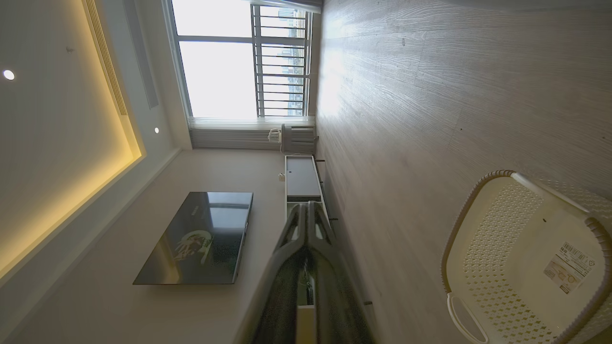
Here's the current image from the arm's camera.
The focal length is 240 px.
Distance of point (x=524, y=250) from the lens (metres)? 0.43 metres
Find the distance between point (x=345, y=240) and the camera. Answer in metres. 2.03 metres
Give an estimate of the distance between point (x=337, y=152) and the wall television at (x=200, y=236). Answer in metres. 1.47 metres
